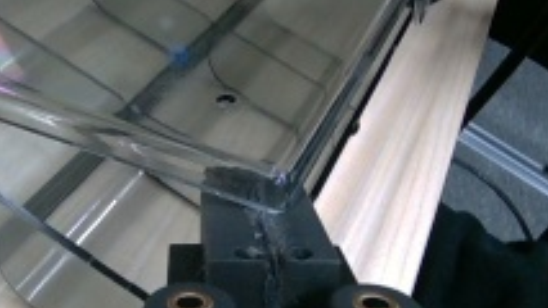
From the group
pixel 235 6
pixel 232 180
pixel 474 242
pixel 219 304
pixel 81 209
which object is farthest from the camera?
pixel 474 242

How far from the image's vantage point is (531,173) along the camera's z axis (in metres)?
1.376

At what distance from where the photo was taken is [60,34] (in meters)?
0.214

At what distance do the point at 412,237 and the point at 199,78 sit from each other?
105 mm

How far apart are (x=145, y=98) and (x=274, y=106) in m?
0.054

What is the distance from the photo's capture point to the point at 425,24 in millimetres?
334

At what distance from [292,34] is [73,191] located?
0.137 m

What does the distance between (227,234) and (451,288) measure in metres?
0.268

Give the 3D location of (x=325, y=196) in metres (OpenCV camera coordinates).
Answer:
(0.019, 0.016, 0.218)

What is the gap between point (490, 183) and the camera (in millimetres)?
1303

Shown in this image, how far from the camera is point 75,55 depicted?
211 mm

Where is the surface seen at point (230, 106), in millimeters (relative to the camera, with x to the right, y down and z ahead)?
(-18, -19, 224)

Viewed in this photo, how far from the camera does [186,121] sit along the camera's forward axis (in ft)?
0.690

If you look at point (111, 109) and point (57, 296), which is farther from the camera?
point (111, 109)

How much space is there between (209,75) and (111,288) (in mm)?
140

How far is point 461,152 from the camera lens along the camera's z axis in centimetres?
134.0

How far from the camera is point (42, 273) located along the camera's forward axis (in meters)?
0.126

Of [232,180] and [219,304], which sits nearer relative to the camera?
[219,304]

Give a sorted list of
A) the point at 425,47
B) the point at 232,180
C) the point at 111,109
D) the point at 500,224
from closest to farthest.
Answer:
the point at 232,180 → the point at 111,109 → the point at 425,47 → the point at 500,224

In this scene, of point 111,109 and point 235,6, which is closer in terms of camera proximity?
point 111,109

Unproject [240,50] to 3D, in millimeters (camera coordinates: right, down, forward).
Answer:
(-16, -46, 249)

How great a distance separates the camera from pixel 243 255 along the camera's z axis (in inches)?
3.29
